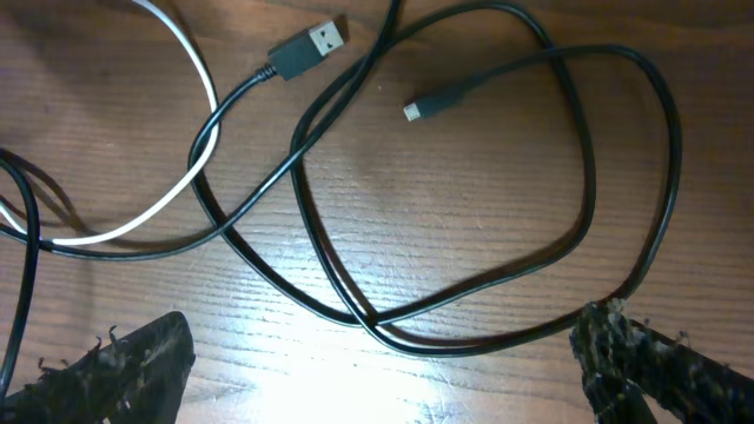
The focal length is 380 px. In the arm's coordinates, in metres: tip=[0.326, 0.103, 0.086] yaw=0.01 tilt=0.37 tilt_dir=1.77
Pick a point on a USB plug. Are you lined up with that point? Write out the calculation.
USB plug: pixel (299, 53)
Spot straight below the gripper: (388, 268)
Gap right in the picture ≈ -0.042 m
Gap up in the picture ≈ 0.102 m
Picture right, in the arm's axes = (cos(yaw), sin(yaw)) = (cos(0.01), sin(0.01)) = (1.000, 0.010)
Picture up, in the arm's axes = (-sin(yaw), cos(yaw)) = (-0.010, 1.000)
Move = gap right * picture right + gap up * picture up = -0.042 * (1.000, 0.010) + 0.102 * (-0.010, 1.000) = (-0.043, 0.102) m
New position = tip + move = (0.326, 0.103) + (-0.043, 0.102) = (0.283, 0.205) m
Length of the move = sqrt((-0.043)^2 + 0.102^2) = 0.111 m
Lined up (within 0.02 m)? 0.111 >= 0.02, so no
